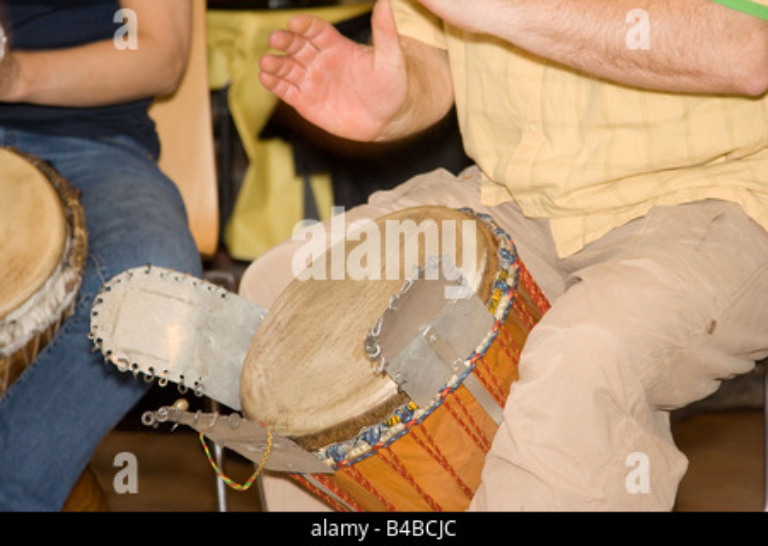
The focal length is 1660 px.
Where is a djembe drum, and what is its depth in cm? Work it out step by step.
Pixel: (367, 401)
Edges: (306, 487), (494, 224)
Span in pixels = √((494 − 306)² + (487 − 224)²) = 323 px
Real span ≈ 31.7 cm
Distance = focal length × real span ÷ span in pixels = 1660 × 31.7 ÷ 323 = 162.9 cm
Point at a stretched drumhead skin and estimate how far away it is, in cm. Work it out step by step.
Pixel: (337, 326)
Edges: (265, 422), (456, 210)
Span in pixels = √((456 − 265)² + (422 − 210)²) = 285 px
Real span ≈ 28.3 cm
Distance = focal length × real span ÷ span in pixels = 1660 × 28.3 ÷ 285 = 164.8 cm
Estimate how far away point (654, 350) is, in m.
1.58
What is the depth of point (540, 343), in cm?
158.2
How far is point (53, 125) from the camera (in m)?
2.08
